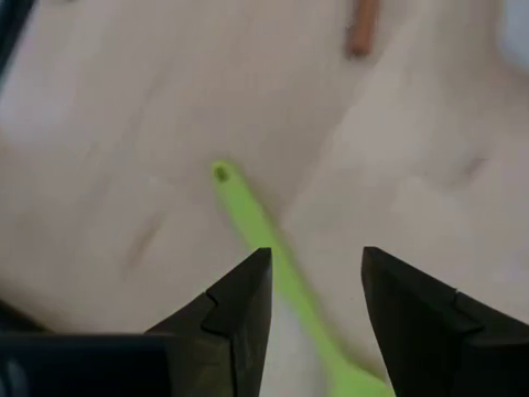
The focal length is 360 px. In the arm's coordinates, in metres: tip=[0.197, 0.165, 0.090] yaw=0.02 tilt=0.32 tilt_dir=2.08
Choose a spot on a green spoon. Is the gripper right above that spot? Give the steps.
Green spoon: pixel (352, 382)
Where the gripper would land: (326, 221)
Offset right in the picture ≈ 0.016 m
Offset up in the picture ≈ -0.090 m
Picture right, in the arm's axes = (cos(yaw), sin(yaw)) = (cos(0.02), sin(0.02)) = (1.000, 0.020)
Picture up, in the arm's axes = (-sin(yaw), cos(yaw)) = (-0.020, 1.000)
Move = offset right · picture right + offset up · picture up = 0.016 · (1.000, 0.020) + (-0.090) · (-0.020, 1.000) = (0.018, -0.090) m
Target = tip + move = (0.197, 0.165) + (0.018, -0.090) = (0.215, 0.075) m
Length of the move = √(0.018² + (-0.090)²) = 0.092 m
Lined up (within 0.02 m)? 0.092 ≥ 0.02, so no
